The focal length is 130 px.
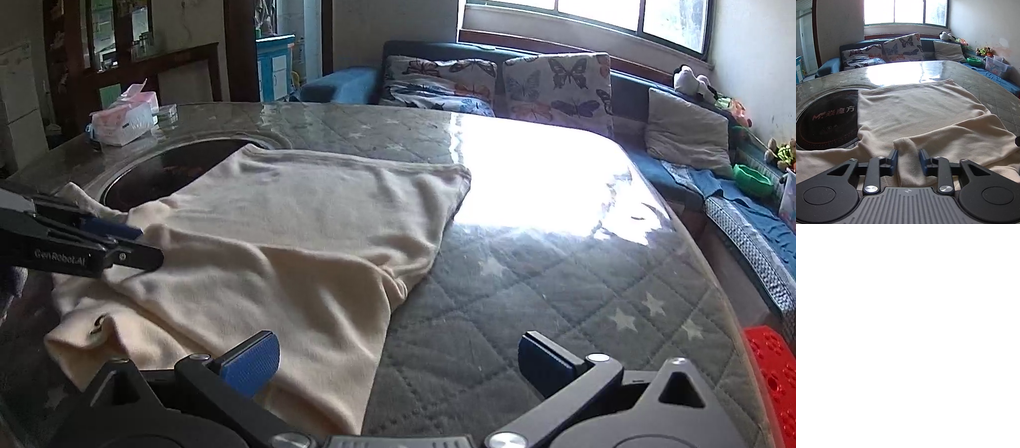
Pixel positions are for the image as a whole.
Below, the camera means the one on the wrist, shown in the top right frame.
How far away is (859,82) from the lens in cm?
38.6

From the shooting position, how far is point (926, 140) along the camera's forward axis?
0.568 feet

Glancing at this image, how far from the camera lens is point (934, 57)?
81.68 inches

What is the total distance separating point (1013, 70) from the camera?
1.429 metres

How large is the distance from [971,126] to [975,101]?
0.357 feet

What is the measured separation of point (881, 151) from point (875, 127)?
0.197 feet

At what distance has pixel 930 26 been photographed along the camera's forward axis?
242.8 cm

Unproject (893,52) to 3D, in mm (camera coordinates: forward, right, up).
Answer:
(1768, -221, 884)

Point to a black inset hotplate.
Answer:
(825,119)

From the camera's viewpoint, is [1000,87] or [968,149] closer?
[968,149]

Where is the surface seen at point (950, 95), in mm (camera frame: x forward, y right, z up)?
(304, 104, 40)

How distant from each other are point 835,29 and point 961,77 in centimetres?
199.2

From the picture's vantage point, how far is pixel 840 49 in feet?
5.152

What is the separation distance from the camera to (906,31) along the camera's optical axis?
234.0cm

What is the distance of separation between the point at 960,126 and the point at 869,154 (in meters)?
0.145

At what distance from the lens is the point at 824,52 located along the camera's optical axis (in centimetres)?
154.5

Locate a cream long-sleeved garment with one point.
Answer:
(918, 110)

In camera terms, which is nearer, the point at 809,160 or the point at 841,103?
the point at 809,160

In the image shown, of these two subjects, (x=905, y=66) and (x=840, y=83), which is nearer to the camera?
(x=840, y=83)
